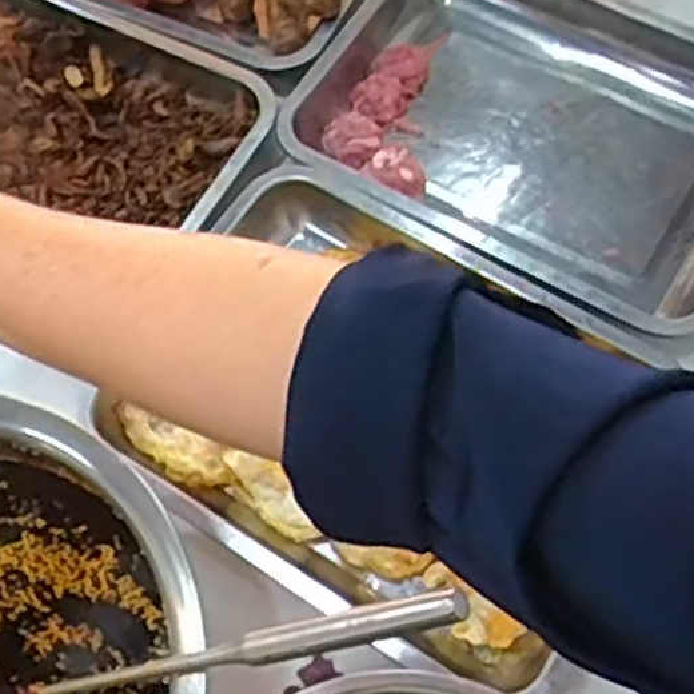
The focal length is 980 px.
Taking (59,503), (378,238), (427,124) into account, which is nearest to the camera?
(59,503)

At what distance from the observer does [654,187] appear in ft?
2.546

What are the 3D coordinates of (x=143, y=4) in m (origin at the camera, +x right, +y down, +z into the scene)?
(-0.171, -0.288, 0.816)

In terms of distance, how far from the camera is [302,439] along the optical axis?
0.314 meters

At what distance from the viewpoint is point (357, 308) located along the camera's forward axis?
304mm

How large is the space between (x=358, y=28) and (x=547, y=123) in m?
0.173

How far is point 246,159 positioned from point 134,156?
11.2 centimetres

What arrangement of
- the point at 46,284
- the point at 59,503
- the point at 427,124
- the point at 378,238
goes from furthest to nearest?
the point at 427,124 > the point at 378,238 > the point at 59,503 > the point at 46,284

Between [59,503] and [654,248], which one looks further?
[654,248]

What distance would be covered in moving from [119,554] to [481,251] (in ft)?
1.078

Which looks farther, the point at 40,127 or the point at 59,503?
the point at 40,127

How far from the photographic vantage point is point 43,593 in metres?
0.540

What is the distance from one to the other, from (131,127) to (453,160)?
26.2cm

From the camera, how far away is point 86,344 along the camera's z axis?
1.134 feet

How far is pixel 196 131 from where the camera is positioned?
0.777 metres

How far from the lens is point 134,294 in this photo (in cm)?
33.4

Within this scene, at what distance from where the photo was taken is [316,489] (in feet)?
1.045

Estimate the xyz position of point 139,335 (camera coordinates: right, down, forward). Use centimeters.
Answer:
(-7.1, -0.4, 33.3)

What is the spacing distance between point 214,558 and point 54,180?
1.082 feet

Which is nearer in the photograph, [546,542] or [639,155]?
[546,542]

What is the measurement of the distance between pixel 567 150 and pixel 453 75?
11.9 cm

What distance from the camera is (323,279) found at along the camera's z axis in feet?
1.046

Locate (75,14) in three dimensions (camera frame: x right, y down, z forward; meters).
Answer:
(-0.226, -0.277, 0.809)
